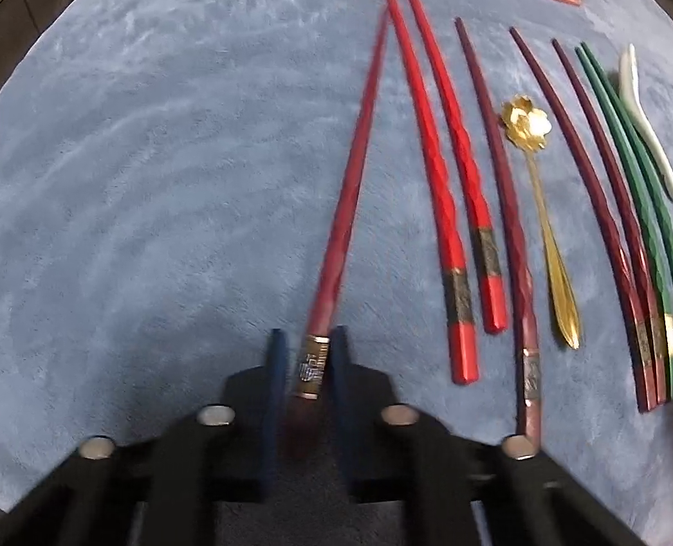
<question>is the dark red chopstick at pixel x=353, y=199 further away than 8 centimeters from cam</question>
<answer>yes</answer>
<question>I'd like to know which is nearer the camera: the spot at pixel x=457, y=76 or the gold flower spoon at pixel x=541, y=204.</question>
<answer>the gold flower spoon at pixel x=541, y=204</answer>
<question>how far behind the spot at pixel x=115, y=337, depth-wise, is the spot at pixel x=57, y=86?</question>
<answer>4.1 centimeters</answer>
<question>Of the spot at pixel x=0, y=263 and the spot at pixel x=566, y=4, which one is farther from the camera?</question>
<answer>the spot at pixel x=566, y=4</answer>
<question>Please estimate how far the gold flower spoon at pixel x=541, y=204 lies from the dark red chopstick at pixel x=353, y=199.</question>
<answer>8.5 centimeters</answer>
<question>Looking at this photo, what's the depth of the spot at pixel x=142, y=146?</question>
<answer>15.0 centimeters</answer>
